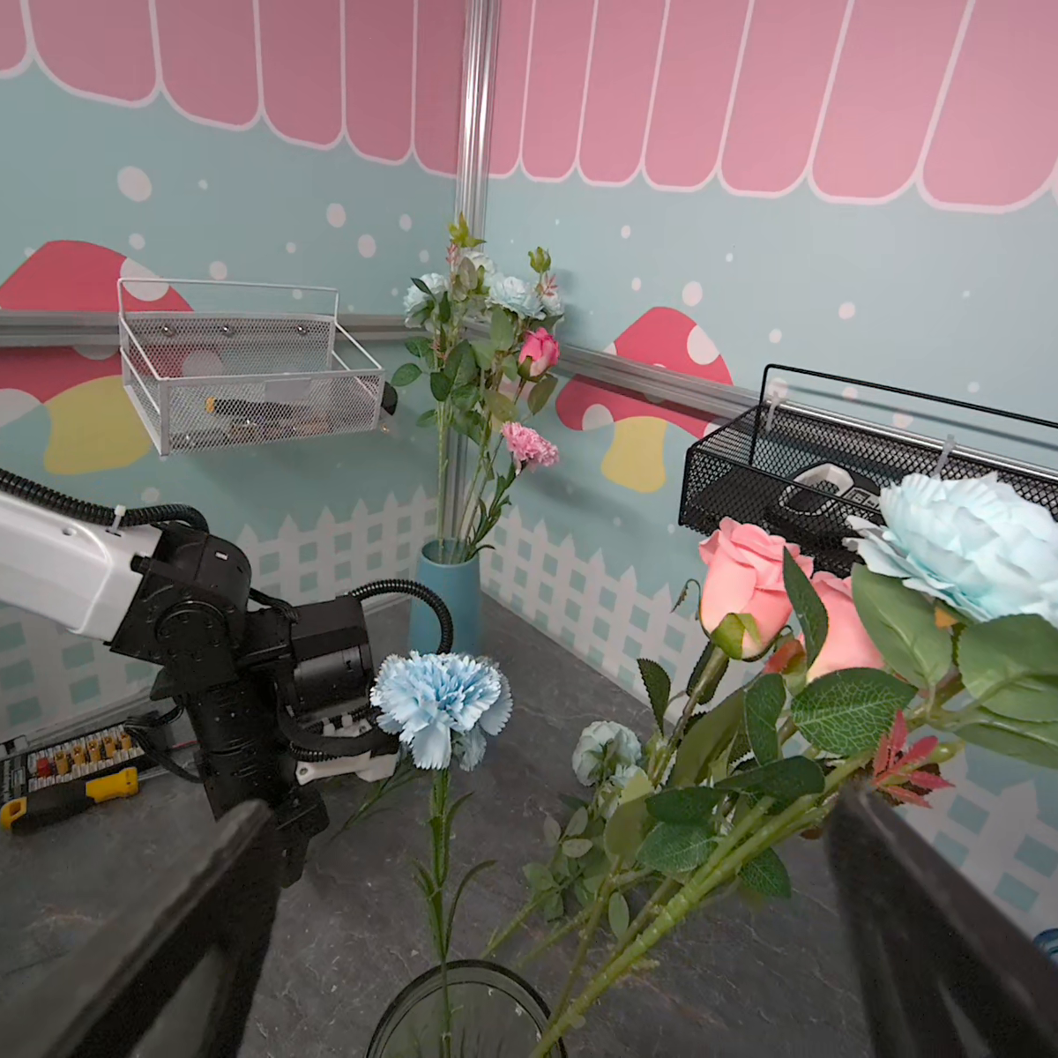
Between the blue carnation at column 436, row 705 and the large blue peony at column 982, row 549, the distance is 9 inches.
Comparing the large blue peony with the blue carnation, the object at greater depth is the blue carnation.
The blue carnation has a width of 3 inches.
